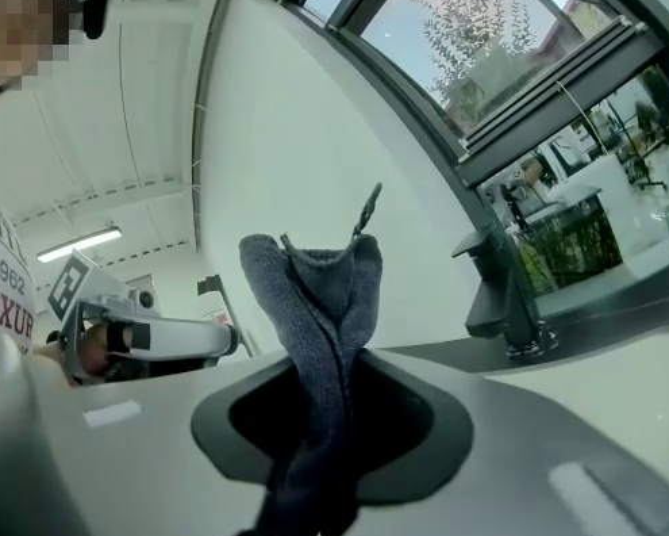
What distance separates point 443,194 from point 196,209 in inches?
127.53

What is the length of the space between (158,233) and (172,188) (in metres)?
1.34

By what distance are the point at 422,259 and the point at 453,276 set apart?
71 millimetres

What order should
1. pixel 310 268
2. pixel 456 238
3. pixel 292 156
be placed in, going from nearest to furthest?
pixel 310 268, pixel 456 238, pixel 292 156

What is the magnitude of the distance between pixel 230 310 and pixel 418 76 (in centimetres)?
307.0

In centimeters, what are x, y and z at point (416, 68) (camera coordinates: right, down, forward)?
(28.5, -67.4, 47.8)

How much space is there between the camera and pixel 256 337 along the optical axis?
2.00 meters

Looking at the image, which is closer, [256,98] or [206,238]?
[256,98]

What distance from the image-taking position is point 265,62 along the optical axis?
0.55 metres

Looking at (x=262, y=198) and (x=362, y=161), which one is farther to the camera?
(x=262, y=198)

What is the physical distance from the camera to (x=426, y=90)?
493mm

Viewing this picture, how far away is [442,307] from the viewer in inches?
15.57

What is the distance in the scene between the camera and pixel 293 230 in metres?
0.74

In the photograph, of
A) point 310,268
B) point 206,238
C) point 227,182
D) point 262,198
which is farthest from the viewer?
point 206,238

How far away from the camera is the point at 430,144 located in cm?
49.0

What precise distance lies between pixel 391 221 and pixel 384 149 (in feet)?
0.50

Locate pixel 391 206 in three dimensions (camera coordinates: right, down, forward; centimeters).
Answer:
(12.1, -13.0, 41.0)

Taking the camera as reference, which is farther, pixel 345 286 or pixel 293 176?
pixel 293 176

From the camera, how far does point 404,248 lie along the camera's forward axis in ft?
1.38

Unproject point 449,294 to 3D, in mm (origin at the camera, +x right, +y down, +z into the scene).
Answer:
(228, 56, 375)

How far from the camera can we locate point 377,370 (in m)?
0.09

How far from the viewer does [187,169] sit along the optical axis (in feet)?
6.06

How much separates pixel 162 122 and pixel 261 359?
95.64 inches
